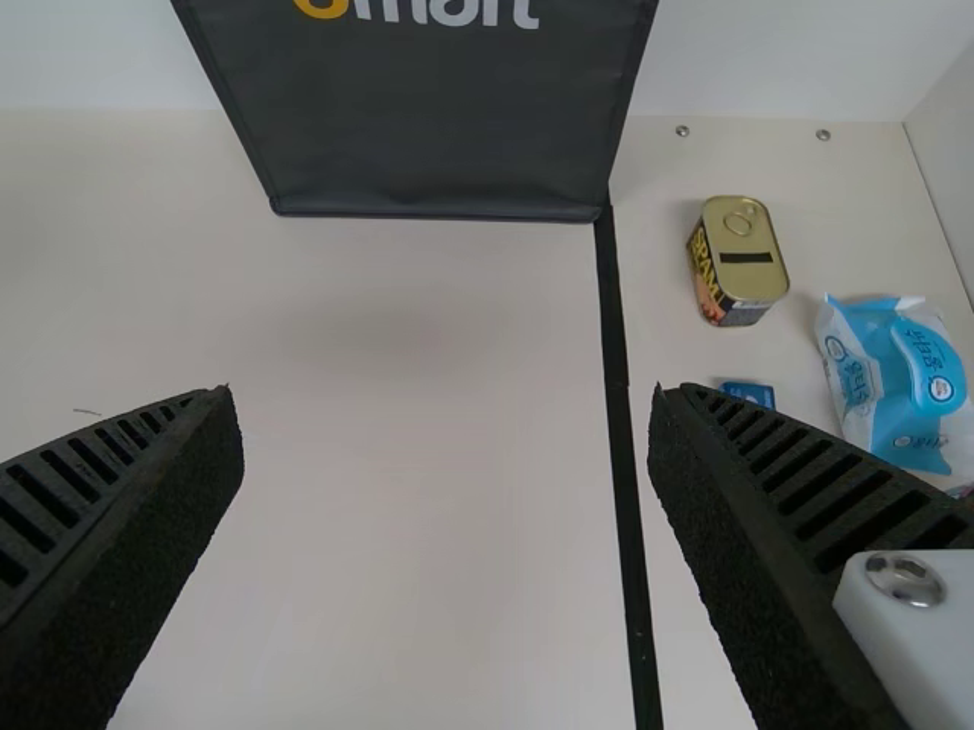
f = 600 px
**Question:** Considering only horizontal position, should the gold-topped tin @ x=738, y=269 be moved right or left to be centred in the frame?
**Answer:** left

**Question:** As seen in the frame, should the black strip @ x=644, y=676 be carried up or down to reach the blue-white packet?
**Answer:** up

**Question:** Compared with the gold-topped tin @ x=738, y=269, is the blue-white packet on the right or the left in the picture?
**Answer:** right

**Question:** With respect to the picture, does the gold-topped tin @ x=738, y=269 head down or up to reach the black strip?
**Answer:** down

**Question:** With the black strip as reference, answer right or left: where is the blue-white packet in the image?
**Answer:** right

